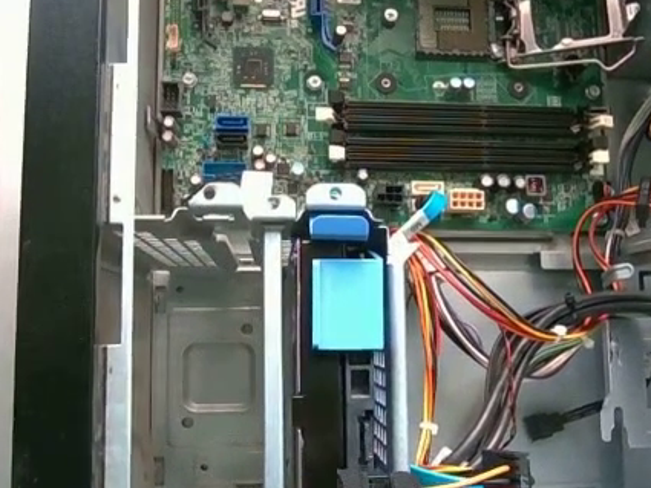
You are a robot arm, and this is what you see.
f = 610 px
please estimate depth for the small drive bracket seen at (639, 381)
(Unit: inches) Somewhere near 11.0 in.
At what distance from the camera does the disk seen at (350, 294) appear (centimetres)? I'd say 17.4 cm.
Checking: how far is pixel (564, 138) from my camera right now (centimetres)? Depth: 33.2 cm.
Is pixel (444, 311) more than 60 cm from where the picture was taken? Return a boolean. False
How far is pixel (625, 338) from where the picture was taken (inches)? I'd estimate 11.1 in.
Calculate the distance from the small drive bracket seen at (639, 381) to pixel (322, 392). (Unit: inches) Just about 7.2 in.
